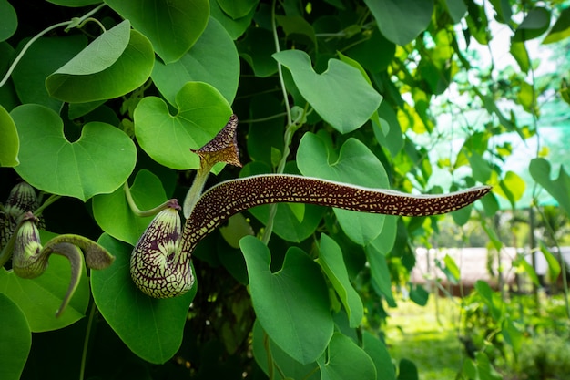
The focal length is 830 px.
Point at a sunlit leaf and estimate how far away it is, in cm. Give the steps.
Location: (290, 301)
Edges: (251, 236), (319, 356)
Span in the image = sqrt((319 - 251)**2 + (356 - 236)**2) = 138 px
Actual span ~ 7.5 cm
Distance from the camera = focal length * actual span / span in the image = 830 * 7.5 / 138 = 45.1 cm
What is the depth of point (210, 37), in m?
0.48
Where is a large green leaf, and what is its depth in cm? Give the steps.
Location: (138, 308)
Edges: (97, 241), (174, 354)
Span in the image = sqrt((174 - 97)**2 + (354 - 241)**2) = 137 px
Actual span ~ 7.0 cm
Distance from the camera = focal length * actual span / span in the image = 830 * 7.0 / 137 = 42.4 cm
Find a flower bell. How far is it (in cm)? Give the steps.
Location: (161, 256)
Edges: (158, 297), (170, 200)
Span in the image = sqrt((170 - 158)**2 + (297 - 200)**2) = 98 px
Actual span ~ 5.0 cm
Distance from the camera = focal length * actual span / span in the image = 830 * 5.0 / 98 = 42.3 cm
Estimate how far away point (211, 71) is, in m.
0.48
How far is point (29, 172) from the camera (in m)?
0.41
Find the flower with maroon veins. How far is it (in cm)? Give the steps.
Location: (249, 194)
Edges: (139, 241), (486, 186)
Span in the image = sqrt((486 - 139)**2 + (241 - 186)**2) = 351 px
Actual span ~ 17.7 cm
Distance from the camera = focal length * actual span / span in the image = 830 * 17.7 / 351 = 41.9 cm
